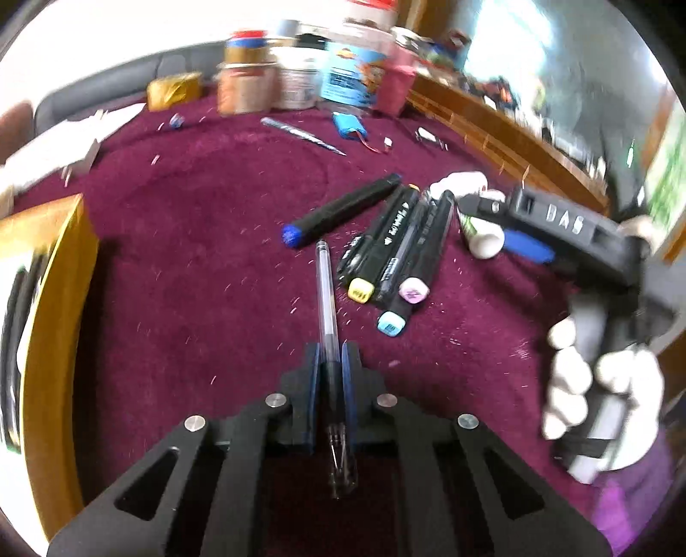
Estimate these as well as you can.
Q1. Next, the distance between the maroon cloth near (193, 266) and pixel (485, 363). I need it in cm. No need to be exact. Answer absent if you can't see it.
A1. 19

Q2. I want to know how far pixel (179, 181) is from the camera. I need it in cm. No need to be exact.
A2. 19

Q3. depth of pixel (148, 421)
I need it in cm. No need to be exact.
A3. 9

